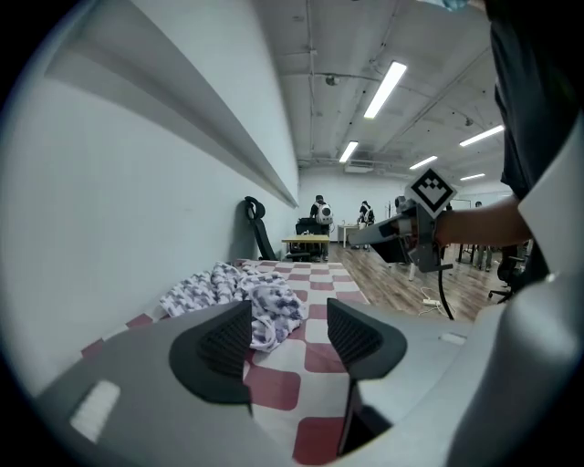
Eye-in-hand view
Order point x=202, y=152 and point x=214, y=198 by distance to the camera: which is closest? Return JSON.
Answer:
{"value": "point x=202, y=152"}
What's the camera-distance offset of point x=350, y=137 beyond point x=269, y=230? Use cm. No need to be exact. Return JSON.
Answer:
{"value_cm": 170}
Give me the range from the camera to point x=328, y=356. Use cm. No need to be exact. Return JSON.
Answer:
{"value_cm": 19}
